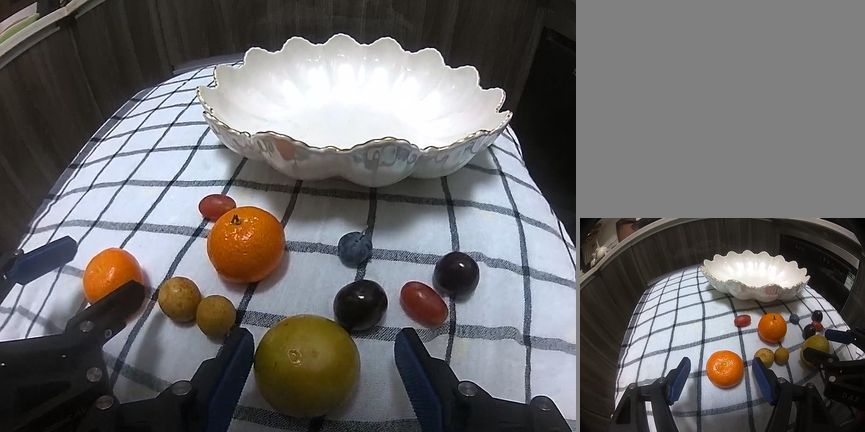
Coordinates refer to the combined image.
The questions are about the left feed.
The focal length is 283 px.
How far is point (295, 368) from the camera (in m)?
0.101
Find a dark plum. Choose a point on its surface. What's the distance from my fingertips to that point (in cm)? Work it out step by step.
Where the fingertips would meet: pixel (326, 334), depth ≈ 12.9 cm
Dark plum: pixel (359, 304), depth ≈ 13.7 cm
Forward = object depth − fingertip depth = 13.7 − 12.9 = 0.8 cm
Right of the fingertips ≈ 1.6 cm
Down from the fingertips ≈ -1.3 cm
Distance = √(forward² + right² + down²) = √(0.8² + 1.6² + (-1.3)²) = 2.2 cm
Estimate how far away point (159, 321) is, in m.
0.150
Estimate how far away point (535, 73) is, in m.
0.443
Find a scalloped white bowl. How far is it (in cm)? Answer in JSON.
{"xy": [367, 160], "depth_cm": 14.9}
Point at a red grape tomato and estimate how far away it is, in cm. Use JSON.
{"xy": [423, 302], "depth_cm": 14.6}
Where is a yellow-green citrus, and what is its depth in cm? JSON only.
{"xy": [306, 364], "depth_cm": 10.1}
